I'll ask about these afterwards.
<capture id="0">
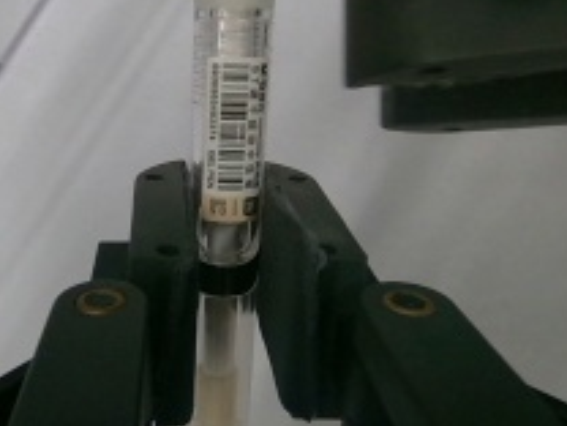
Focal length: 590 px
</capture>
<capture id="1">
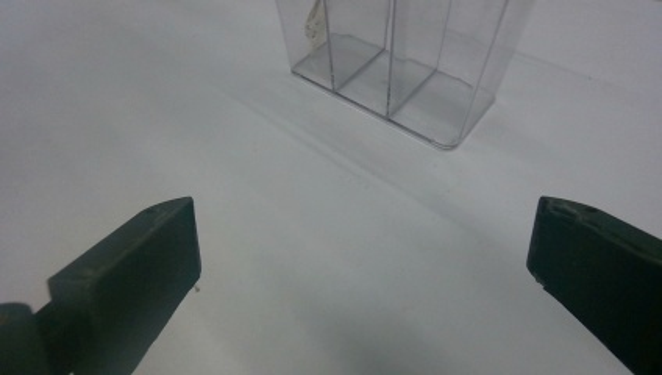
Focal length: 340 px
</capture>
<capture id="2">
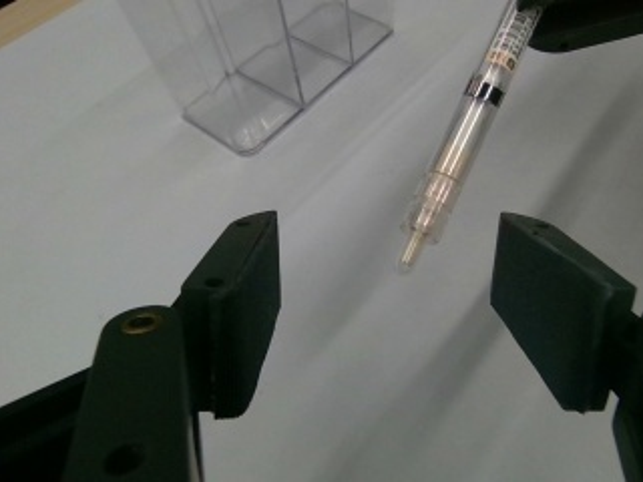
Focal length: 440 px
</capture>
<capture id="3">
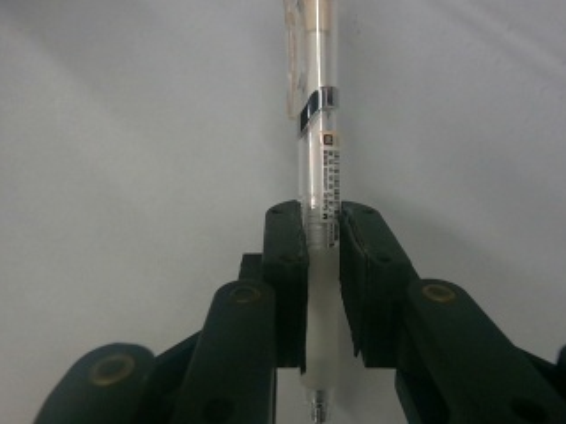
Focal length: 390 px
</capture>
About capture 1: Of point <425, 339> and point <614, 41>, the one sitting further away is point <614, 41>.
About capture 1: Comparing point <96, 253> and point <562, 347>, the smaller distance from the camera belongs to point <96, 253>.
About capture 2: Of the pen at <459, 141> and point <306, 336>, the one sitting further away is point <306, 336>.
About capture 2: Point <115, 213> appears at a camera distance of 22.1 cm.
